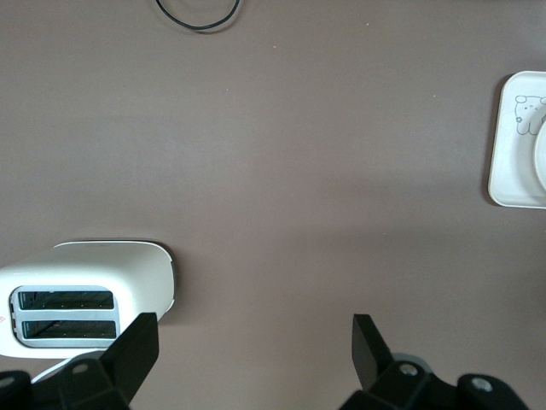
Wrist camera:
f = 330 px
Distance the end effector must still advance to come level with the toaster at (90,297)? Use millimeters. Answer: 312
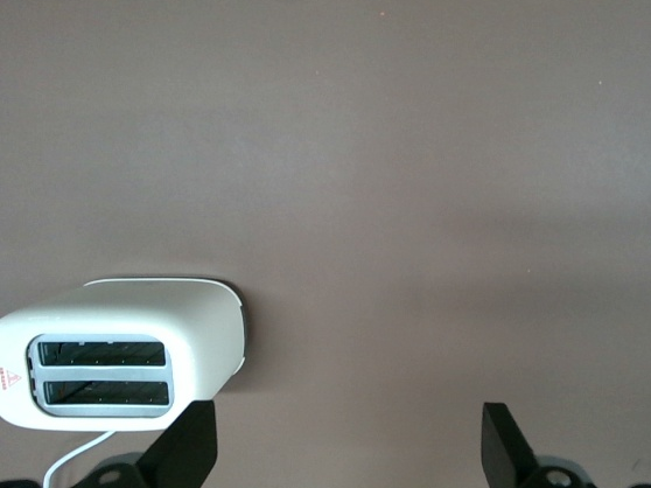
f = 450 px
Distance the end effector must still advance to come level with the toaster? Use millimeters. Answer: 321
